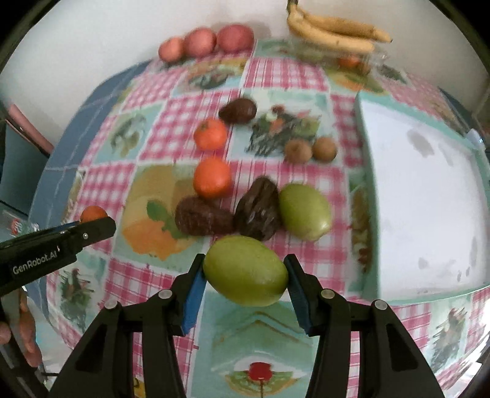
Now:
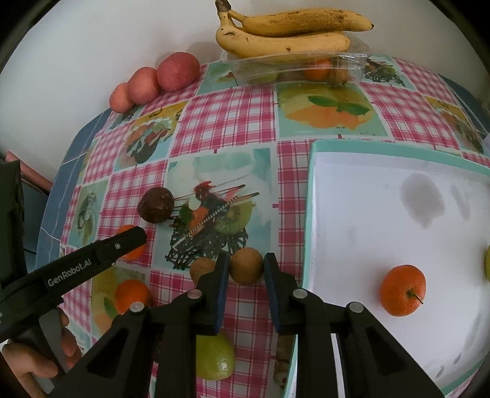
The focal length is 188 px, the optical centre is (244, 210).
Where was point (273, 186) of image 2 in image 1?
[330, 115]
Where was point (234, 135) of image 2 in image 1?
[298, 83]
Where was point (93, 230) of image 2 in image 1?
[139, 142]
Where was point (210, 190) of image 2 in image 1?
[285, 110]
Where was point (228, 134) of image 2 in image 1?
[293, 82]
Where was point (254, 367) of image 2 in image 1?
[335, 239]
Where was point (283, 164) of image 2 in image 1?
[335, 105]
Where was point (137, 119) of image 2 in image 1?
[192, 65]
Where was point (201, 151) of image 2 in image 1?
[273, 87]
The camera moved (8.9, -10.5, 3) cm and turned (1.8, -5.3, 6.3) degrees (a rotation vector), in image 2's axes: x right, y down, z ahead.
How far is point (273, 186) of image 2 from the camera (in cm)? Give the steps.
Match in image 1: (330, 115)
Lens distortion: too large to triangulate
Estimated depth: about 15.9 cm
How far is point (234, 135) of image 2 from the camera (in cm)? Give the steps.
Match in image 1: (298, 83)
Lens distortion: too large to triangulate
Estimated depth: about 18.6 cm
